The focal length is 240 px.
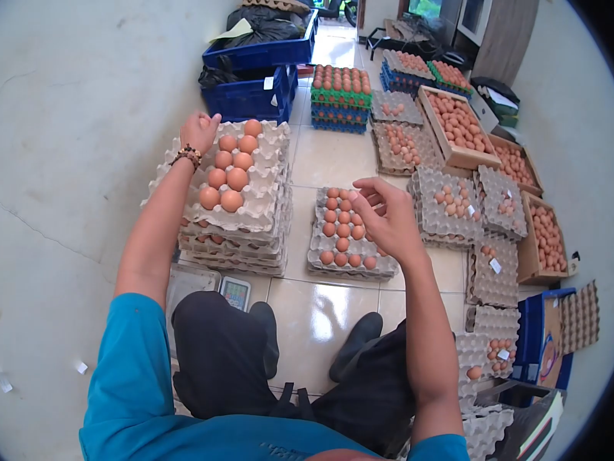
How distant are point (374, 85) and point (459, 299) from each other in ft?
4.787

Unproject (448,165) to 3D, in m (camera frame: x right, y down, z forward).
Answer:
(0.675, -0.295, 0.936)

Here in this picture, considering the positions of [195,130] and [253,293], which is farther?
[253,293]

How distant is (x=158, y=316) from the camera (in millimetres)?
213

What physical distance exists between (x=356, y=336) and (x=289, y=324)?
0.778 feet

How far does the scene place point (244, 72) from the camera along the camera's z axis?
780 millimetres

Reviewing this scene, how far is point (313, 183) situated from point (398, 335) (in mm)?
773

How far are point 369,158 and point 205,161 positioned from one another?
822mm

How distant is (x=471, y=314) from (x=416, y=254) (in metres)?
0.770

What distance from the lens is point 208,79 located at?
0.715m

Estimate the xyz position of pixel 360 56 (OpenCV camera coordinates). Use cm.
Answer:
(51.8, -150.9, 161.9)

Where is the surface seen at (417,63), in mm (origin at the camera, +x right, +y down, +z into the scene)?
(738, -1034, 1097)

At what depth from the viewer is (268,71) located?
796mm

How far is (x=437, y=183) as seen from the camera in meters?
0.844

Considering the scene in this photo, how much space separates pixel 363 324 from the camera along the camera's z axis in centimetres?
73.8

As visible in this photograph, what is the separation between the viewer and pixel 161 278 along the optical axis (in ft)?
0.826

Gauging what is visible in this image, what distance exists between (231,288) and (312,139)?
0.807m

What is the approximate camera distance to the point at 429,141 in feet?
3.410

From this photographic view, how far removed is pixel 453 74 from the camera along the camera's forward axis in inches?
41.81

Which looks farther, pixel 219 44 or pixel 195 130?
pixel 219 44
